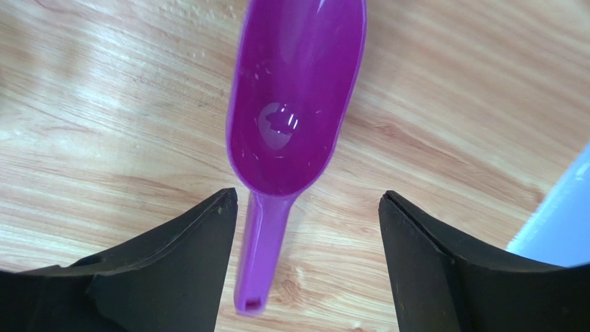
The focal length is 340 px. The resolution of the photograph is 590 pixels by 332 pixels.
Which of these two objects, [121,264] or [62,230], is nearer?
[121,264]

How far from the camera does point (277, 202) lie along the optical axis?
21.5 centimetres

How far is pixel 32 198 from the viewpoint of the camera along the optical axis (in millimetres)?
222

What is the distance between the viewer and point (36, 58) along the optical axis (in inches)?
7.39

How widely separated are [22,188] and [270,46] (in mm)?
182

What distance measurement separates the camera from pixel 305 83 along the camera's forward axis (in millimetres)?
183

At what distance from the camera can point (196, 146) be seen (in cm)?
21.6

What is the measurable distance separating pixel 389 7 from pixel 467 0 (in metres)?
0.05

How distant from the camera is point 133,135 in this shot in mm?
210

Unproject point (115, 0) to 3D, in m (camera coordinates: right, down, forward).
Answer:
(-0.095, -0.087, 0.179)

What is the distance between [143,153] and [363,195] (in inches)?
5.87

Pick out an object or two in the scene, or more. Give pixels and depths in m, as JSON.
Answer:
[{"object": "purple scoop", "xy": [298, 89], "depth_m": 0.184}]

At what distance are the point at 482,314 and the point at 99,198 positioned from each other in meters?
0.23

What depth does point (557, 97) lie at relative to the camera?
8.71 inches

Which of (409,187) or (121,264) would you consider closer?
(121,264)

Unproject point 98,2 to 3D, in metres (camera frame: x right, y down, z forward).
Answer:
(-0.103, -0.086, 0.179)

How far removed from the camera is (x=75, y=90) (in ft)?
0.64

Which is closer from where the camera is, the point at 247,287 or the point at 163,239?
the point at 163,239
